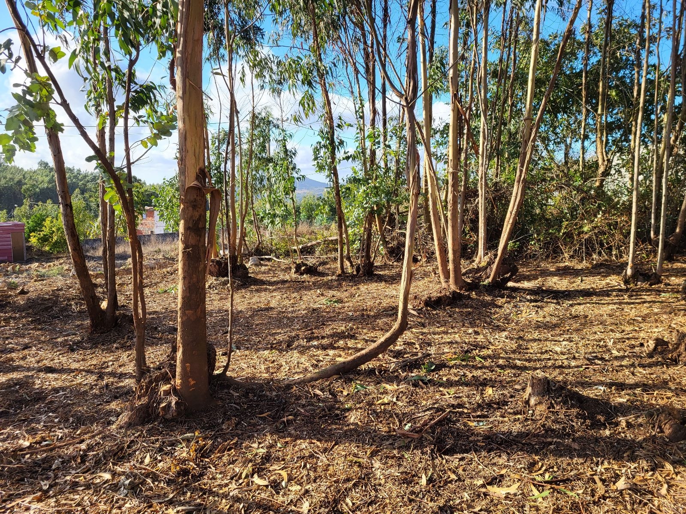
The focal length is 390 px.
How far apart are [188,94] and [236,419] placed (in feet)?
6.35

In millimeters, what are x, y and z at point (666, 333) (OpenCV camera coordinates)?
(3080, 729, 3738)

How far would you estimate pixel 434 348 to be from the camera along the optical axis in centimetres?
358

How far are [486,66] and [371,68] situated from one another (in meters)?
1.82

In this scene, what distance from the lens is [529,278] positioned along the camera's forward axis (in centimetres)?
630

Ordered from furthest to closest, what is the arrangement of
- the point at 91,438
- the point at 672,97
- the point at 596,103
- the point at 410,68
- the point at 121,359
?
1. the point at 596,103
2. the point at 672,97
3. the point at 121,359
4. the point at 410,68
5. the point at 91,438

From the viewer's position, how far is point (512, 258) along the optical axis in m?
7.83

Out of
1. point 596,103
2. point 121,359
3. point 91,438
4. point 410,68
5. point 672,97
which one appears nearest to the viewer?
point 91,438

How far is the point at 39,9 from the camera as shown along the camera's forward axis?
7.17 feet

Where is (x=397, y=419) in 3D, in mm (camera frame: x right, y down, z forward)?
(340, 1012, 2441)

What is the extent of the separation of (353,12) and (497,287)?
4.20 meters

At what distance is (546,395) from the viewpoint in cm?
248

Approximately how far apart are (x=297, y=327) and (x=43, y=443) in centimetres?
250

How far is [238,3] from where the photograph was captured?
266 inches

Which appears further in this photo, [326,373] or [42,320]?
[42,320]

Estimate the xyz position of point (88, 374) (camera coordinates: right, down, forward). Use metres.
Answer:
(-2.14, 0.98, 3.30)

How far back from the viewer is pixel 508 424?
7.72ft

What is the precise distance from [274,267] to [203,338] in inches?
258

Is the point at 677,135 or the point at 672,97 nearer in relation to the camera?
the point at 672,97

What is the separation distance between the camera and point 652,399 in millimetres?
2559

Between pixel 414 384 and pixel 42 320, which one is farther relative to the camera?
pixel 42 320

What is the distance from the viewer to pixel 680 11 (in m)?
5.01

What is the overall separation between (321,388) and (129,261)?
8.77 meters
